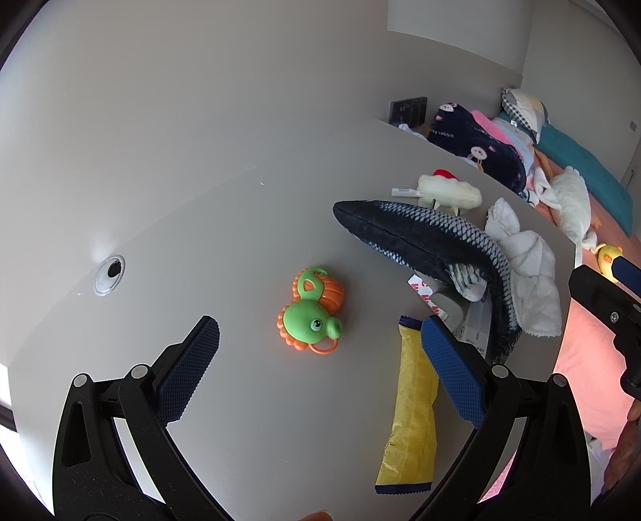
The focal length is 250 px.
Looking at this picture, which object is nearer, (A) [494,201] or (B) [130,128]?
(B) [130,128]

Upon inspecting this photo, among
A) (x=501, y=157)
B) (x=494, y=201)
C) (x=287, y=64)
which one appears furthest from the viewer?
(x=501, y=157)

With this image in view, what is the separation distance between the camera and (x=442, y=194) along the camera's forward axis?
0.263 m

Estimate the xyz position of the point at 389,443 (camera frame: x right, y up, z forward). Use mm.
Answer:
(48, -133, 133)

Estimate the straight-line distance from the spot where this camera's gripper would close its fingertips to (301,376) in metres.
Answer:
0.085

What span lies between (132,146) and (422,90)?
0.658 m

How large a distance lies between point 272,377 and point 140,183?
0.276 m

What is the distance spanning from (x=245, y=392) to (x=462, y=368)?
16.9cm

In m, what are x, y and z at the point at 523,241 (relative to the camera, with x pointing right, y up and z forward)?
(0.191, 0.013, 0.176)

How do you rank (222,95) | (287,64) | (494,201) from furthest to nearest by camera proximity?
(494,201) > (287,64) > (222,95)

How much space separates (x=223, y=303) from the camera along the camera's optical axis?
22.4cm

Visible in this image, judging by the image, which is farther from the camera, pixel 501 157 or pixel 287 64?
pixel 501 157

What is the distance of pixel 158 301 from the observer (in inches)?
8.71

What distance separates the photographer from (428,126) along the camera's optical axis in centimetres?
62.3

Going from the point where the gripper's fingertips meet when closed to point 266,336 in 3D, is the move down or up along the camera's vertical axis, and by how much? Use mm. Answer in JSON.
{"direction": "down", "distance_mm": 36}

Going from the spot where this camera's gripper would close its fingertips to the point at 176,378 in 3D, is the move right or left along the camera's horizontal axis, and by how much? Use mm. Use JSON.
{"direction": "left", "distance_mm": 49}

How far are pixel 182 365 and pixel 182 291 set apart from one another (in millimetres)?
187

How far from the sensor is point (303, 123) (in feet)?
1.212

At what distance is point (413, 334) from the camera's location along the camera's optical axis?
7.33 inches

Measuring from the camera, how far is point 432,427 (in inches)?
5.25

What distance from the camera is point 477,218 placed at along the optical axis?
292mm

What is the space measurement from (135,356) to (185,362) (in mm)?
187

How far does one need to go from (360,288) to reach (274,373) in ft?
0.365

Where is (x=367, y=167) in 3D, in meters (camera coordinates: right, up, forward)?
(0.069, 0.133, 0.356)

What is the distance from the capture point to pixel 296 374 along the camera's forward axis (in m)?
0.185

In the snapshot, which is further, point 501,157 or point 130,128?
point 501,157

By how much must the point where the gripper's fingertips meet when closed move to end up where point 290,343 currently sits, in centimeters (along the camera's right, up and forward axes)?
(-2.4, -3.4, 5.5)
